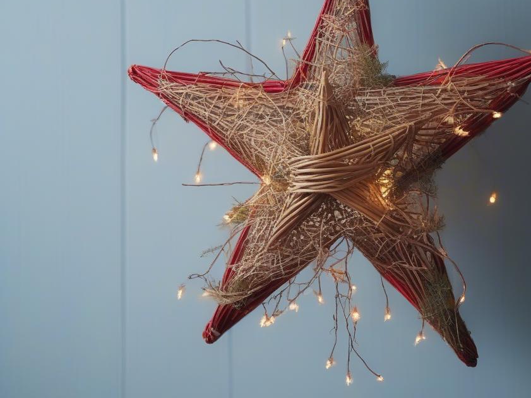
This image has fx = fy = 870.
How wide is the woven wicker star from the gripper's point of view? Around 40 cm
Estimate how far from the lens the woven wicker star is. Around 73 cm
